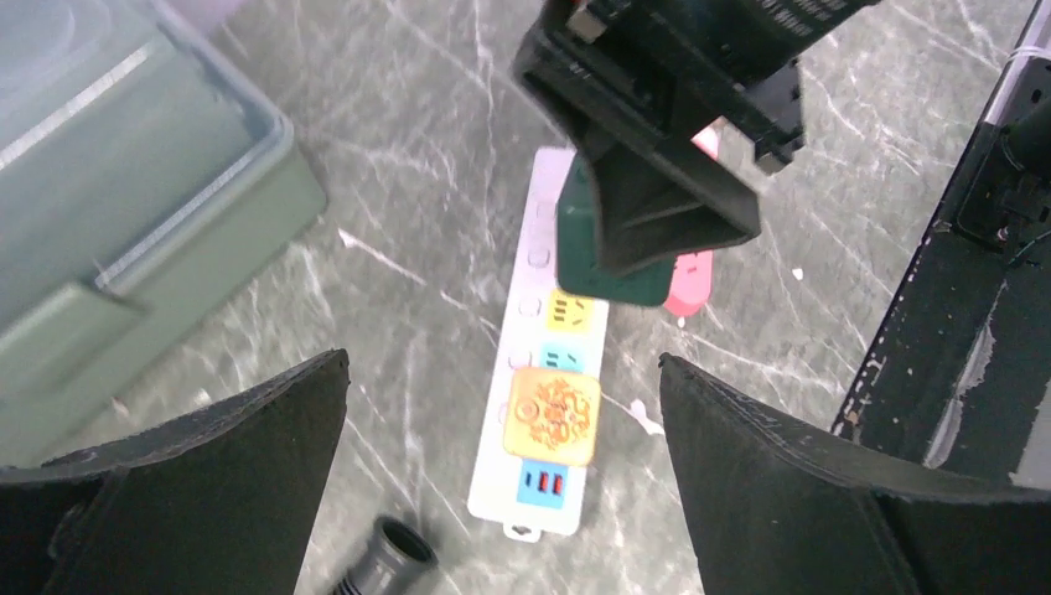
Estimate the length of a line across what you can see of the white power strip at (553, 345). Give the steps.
Actual span ≈ 7.7 cm
Edges: (500, 337), (601, 354)
Span in the image = √((601 − 500)² + (354 − 337)²) = 102 px
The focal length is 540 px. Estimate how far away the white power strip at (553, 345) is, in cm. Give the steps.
Depth = focal length × actual span / span in the image = 540 × 7.7 / 102 = 40.8 cm
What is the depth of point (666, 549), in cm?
38.2
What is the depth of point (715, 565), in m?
0.11
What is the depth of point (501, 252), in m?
0.47
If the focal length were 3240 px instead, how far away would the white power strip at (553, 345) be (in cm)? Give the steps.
Depth = focal length × actual span / span in the image = 3240 × 7.7 / 102 = 244.6 cm
